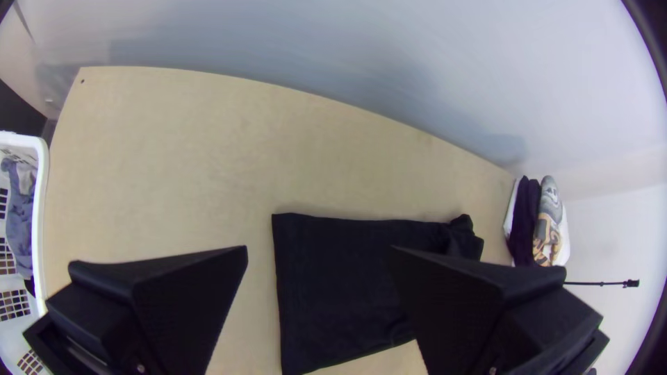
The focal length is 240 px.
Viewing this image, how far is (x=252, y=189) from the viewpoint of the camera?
27.5 centimetres

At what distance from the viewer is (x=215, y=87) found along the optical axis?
0.272 metres

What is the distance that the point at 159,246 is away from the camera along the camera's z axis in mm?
228

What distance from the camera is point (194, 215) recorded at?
248mm

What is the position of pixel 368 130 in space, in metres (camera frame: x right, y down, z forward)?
(0.077, -0.090, 0.342)

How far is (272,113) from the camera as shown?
295mm

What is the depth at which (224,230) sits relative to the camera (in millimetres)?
259

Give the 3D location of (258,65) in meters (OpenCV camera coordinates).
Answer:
(-0.116, -0.250, 0.418)

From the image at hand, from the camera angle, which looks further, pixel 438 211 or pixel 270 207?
pixel 438 211

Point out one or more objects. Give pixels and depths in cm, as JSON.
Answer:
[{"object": "shirt", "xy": [341, 292], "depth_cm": 29.1}]

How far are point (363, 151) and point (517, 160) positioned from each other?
77.0cm

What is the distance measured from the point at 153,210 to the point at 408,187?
0.356 metres

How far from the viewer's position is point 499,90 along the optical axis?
370 mm

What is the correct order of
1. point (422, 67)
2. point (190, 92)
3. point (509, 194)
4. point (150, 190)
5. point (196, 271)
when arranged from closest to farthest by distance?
point (196, 271), point (150, 190), point (190, 92), point (422, 67), point (509, 194)

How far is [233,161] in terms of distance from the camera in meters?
0.271

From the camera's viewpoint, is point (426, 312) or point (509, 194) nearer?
point (426, 312)

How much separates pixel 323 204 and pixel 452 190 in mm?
260

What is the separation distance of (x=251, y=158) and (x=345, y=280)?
7.62 inches
